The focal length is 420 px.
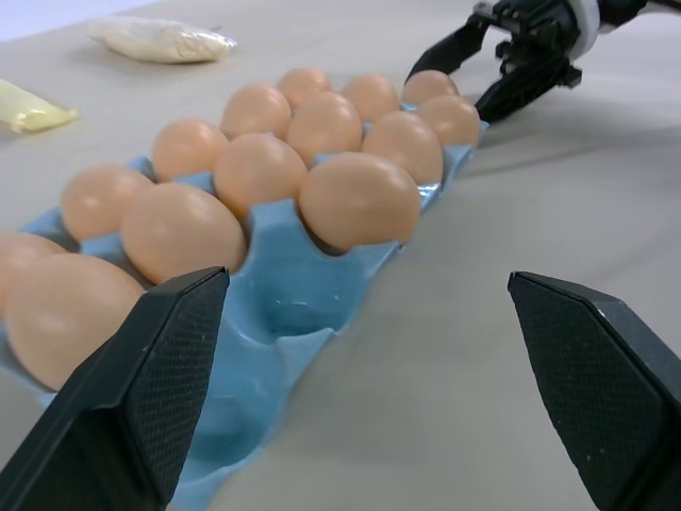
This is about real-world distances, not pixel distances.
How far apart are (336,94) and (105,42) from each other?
367 millimetres

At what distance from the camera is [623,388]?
0.064m

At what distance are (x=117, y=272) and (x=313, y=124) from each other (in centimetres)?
11.4

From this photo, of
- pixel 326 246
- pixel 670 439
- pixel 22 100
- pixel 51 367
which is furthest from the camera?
pixel 22 100

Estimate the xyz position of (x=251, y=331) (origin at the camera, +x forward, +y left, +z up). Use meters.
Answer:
(0.143, 0.030, -0.025)

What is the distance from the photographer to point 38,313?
11.8 cm

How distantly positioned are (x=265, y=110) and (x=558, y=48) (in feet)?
0.629

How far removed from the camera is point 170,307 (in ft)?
0.236

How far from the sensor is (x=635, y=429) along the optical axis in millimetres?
62

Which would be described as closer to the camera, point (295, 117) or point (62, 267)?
point (62, 267)

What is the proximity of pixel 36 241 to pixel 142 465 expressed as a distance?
0.407 ft

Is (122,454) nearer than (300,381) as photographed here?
Yes

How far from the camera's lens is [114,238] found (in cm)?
15.4

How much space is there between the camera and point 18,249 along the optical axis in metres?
0.141

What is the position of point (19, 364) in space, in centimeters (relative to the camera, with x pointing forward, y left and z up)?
(12.4, 9.6, -3.2)

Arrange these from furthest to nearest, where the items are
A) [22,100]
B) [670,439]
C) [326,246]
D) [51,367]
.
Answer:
[22,100] → [326,246] → [51,367] → [670,439]

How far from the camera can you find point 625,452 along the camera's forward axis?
63mm

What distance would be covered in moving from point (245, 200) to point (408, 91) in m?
0.146

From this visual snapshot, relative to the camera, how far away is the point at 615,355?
0.217ft

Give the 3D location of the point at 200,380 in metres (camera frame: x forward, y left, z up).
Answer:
(0.083, 0.028, -0.025)

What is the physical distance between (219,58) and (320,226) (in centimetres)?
35.5

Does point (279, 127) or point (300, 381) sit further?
point (279, 127)

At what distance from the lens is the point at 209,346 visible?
0.089 m
